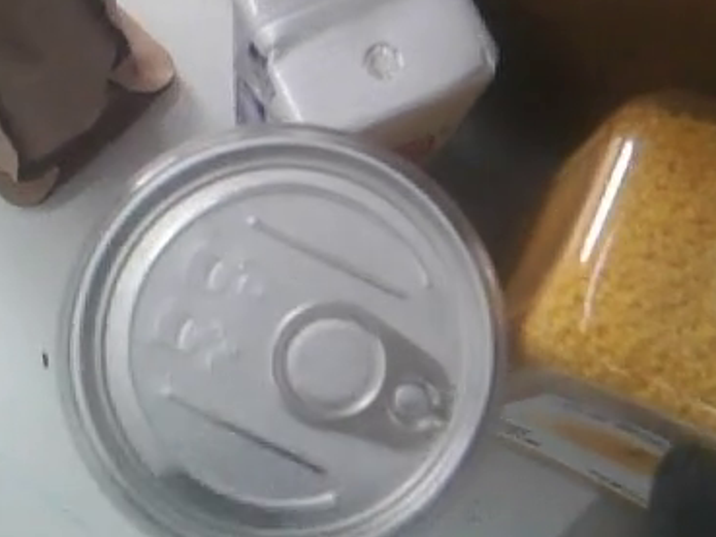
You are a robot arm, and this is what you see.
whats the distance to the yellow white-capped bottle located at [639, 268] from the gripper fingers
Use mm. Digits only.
70

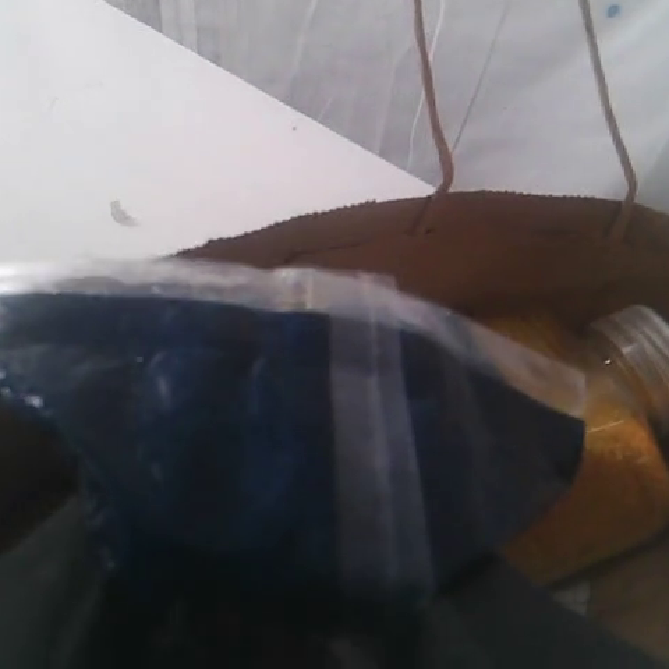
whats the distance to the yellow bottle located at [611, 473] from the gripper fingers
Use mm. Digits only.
117

